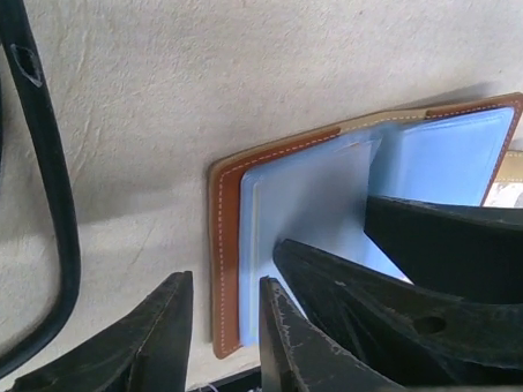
Along the gripper's pointing direction, how far is the fingertip plane from the brown cover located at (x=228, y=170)?
4.2 cm

